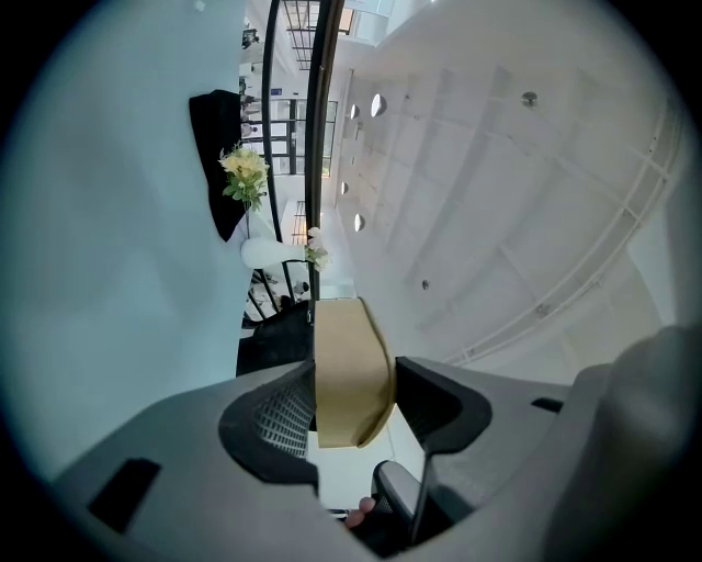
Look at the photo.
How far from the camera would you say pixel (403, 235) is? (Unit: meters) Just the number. 4.87
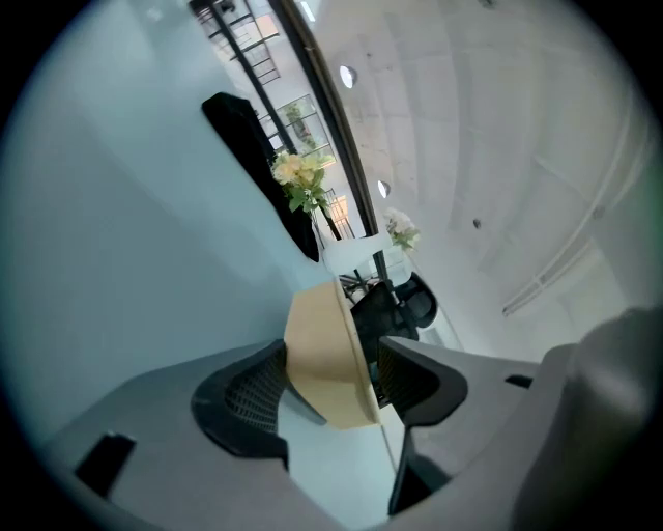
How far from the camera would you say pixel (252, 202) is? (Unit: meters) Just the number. 0.19
